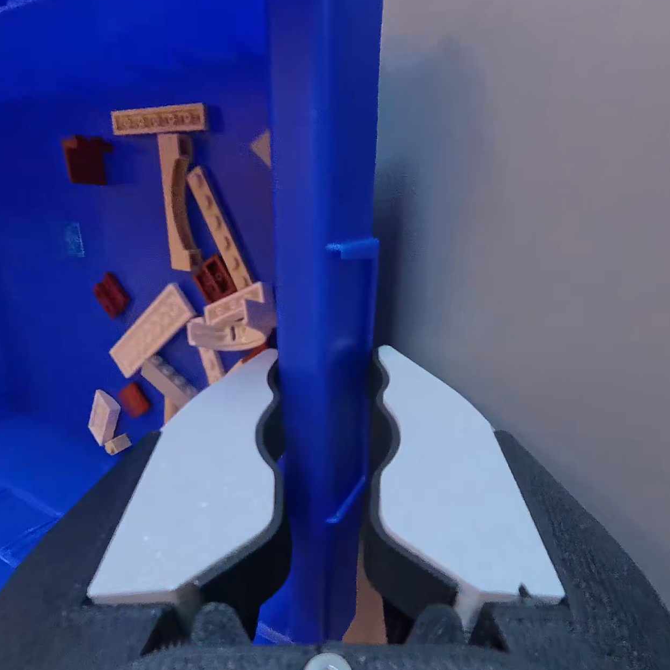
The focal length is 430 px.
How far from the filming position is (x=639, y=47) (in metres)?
0.094

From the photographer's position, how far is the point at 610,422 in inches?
4.21

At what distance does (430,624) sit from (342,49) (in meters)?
0.103

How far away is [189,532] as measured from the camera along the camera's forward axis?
0.221 feet

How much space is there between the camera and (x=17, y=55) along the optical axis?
163mm

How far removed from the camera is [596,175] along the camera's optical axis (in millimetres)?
102

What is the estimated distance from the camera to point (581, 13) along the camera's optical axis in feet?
0.328

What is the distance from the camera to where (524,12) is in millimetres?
107

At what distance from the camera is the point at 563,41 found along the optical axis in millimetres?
103

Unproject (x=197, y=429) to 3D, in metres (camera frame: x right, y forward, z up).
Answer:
(-0.030, 0.092, -0.022)

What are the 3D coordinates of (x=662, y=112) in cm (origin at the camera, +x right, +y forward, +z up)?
(6.5, 9.3, 4.3)

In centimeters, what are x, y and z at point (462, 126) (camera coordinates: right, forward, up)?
(3.3, 12.0, 5.2)

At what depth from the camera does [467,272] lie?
0.126 meters
